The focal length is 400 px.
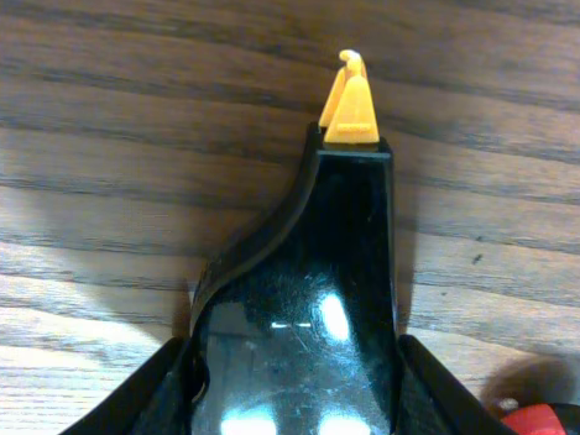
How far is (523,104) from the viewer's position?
7.0cm

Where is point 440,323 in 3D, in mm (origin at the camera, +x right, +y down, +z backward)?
(37, 26, -98)

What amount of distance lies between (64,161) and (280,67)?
0.041 metres

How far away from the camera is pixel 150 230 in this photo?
0.257ft

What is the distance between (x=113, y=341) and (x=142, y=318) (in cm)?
1.1

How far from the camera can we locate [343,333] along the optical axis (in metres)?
0.072

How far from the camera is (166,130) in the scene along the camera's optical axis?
0.068 metres

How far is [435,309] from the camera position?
9.5 cm

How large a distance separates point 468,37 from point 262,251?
48 millimetres

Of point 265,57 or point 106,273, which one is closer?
point 265,57

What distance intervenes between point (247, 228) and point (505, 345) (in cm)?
7.6

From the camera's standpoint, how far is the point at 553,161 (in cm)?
7.6

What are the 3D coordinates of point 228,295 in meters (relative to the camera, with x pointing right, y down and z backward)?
(-0.011, 0.014, -0.071)

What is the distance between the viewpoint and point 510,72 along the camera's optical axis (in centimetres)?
6.7

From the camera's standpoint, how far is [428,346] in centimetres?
10.2

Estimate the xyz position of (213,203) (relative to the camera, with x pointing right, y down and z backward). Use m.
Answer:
(-0.014, -0.003, -0.076)

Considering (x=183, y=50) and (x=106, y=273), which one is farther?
(x=106, y=273)

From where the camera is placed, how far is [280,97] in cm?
6.6

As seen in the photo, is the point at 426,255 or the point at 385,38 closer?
the point at 385,38

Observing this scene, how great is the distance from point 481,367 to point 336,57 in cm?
9.1

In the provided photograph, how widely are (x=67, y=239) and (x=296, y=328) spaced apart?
4.8 cm
